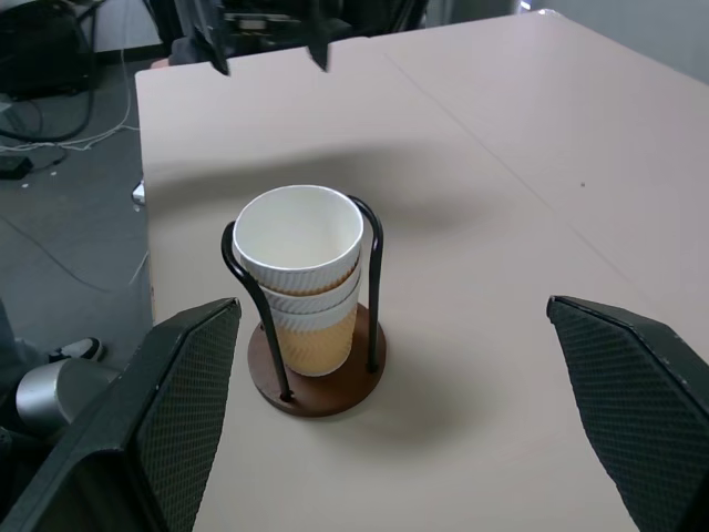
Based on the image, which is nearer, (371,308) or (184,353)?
(184,353)

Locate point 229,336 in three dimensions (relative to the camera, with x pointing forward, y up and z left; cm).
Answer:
(9.6, -1.5, 2.6)

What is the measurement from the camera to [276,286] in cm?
22.4

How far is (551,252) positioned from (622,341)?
13.86 inches

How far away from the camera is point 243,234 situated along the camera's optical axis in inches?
9.44

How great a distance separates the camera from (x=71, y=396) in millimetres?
437

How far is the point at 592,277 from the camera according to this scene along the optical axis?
378 millimetres

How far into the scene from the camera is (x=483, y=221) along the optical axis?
1.414ft

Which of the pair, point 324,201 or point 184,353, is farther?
point 324,201

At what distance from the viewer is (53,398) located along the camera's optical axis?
424 mm

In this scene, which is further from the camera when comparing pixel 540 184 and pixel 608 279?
pixel 540 184

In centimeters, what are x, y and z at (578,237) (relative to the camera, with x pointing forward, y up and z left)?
(41.1, 2.8, -21.7)

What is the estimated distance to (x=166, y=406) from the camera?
0.064 metres

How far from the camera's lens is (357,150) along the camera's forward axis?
521mm

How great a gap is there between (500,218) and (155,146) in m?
0.418

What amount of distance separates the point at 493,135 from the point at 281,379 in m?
0.413

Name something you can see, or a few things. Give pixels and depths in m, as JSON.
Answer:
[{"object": "holder", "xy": [322, 390], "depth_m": 0.305}]

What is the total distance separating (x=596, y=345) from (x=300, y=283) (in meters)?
0.153
